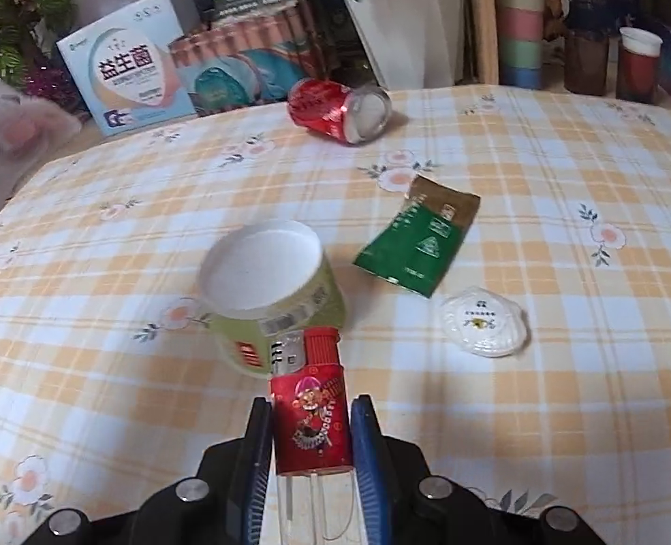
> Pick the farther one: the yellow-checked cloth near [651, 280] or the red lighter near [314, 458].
Farther: the yellow-checked cloth
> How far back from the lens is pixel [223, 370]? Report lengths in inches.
Estimated at 9.6 inches.
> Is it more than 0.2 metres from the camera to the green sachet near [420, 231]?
yes
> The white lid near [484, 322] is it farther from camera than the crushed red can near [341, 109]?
no
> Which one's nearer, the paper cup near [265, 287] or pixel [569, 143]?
The paper cup near [265, 287], I think.
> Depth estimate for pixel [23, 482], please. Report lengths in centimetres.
Roughly 20.0 centimetres from the viewpoint.
